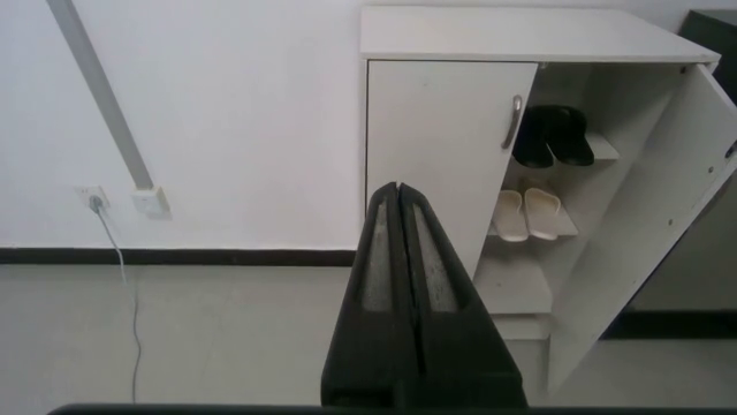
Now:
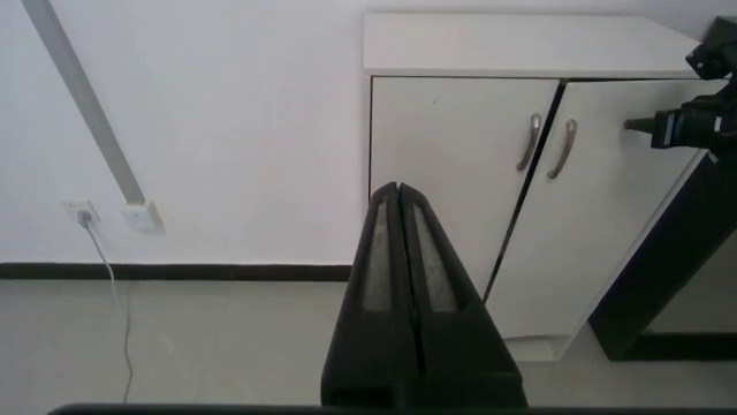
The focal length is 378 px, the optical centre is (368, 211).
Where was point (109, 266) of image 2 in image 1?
[119, 251]
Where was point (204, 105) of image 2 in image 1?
[211, 93]
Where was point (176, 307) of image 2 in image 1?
[182, 290]
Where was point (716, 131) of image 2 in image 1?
moved
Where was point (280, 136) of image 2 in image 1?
[283, 123]
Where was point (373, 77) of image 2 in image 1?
[369, 61]
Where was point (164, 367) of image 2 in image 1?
[171, 345]
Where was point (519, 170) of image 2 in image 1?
[504, 148]
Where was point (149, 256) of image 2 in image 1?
[156, 241]
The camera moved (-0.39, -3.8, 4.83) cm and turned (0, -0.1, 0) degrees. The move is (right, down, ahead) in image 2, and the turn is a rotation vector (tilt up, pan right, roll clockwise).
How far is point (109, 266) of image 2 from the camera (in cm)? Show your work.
Match in image 1: (119, 251)
Lens distortion: small
With the camera's turn undone = (119, 251) rotated by (0, 0.1, 0) degrees = (120, 251)
Parallax in y = 251 - 266 = -15 px
Pixels from centre = 251 - 211 = 40 px
Depth = (focal length * move down - pixels from centre * move ahead) / parallax = (378 * (-3.8) - 40 * 4.83) / (-15) = (-1436.4 - 193.2) / (-15) = -1629.6 / (-15) = 108.6 cm
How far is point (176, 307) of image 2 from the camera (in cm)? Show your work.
Match in image 1: (182, 290)
Lens distortion: small
With the camera's turn undone = (182, 290) rotated by (0, 0.1, 0) degrees = (183, 290)
Parallax in y = 290 - 307 = -17 px
Pixels from centre = 290 - 211 = 79 px
Depth = (focal length * move down - pixels from centre * move ahead) / parallax = (378 * (-3.8) - 79 * 4.83) / (-17) = (-1436.4 - 381.57) / (-17) = -1817.97 / (-17) = 106.9 cm
